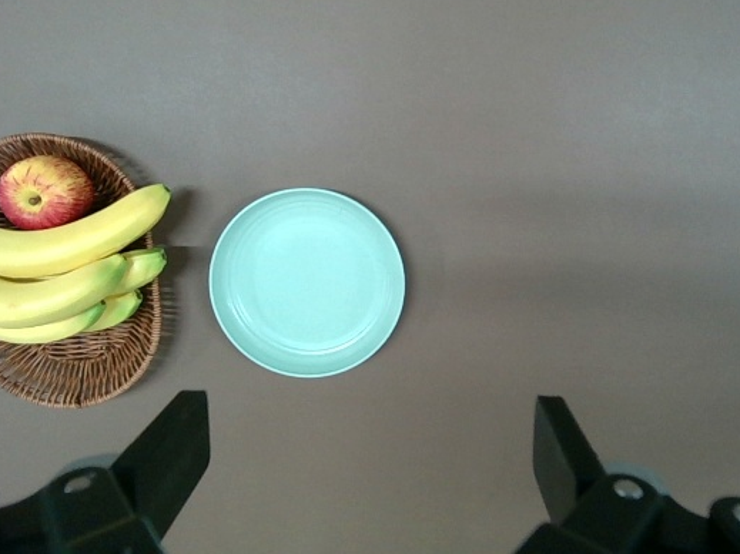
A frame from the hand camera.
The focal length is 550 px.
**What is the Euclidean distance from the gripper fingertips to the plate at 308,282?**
Approximately 0.426 metres.

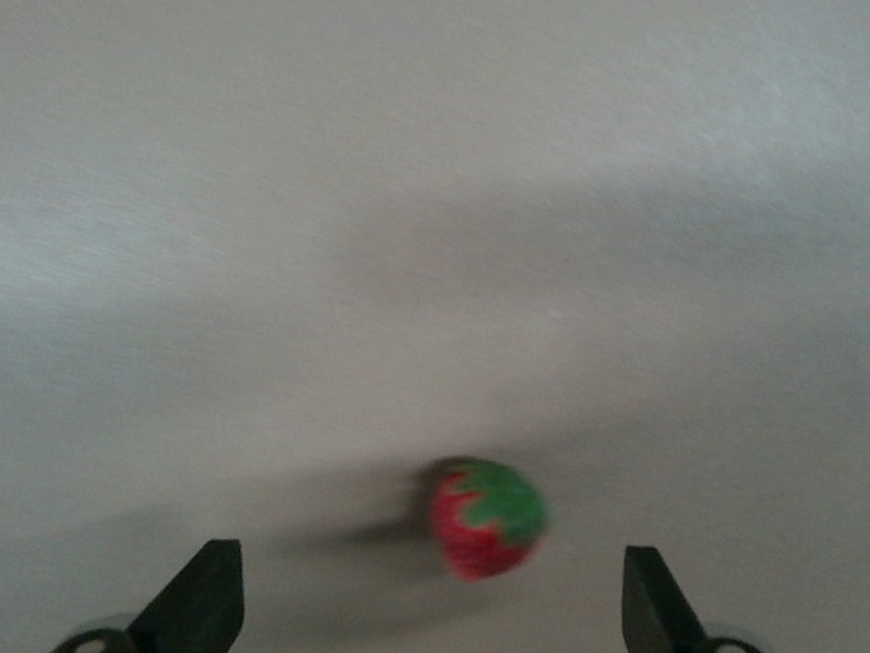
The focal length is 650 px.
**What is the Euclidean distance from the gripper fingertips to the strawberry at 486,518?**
Approximately 0.021 metres.

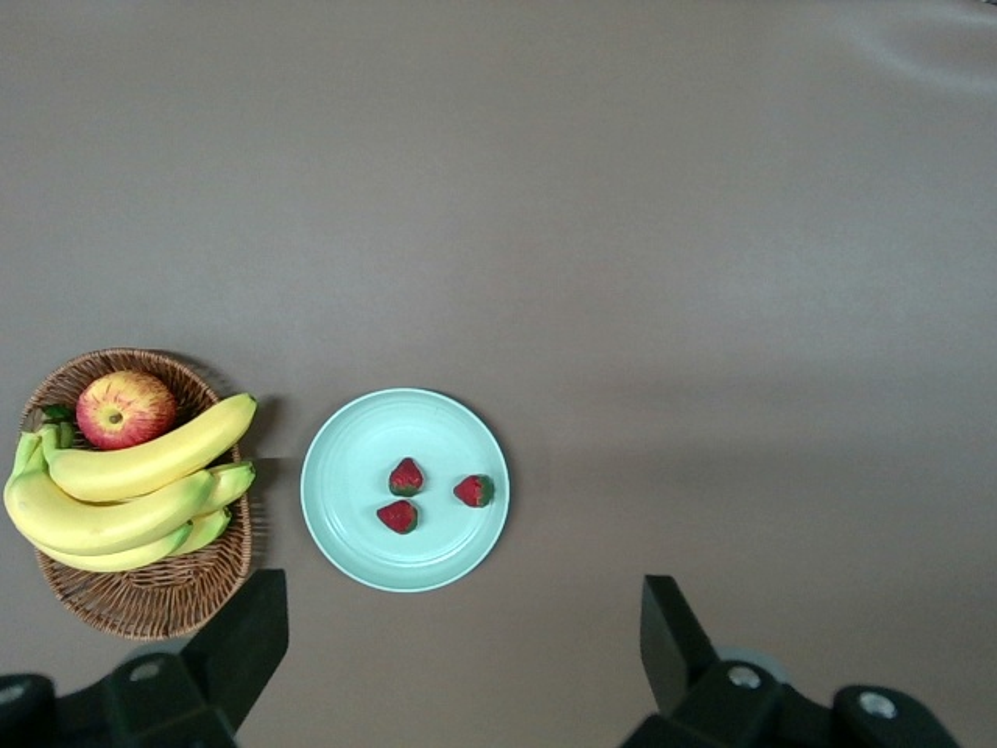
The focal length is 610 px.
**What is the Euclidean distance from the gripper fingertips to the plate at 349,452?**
Approximately 0.447 metres.

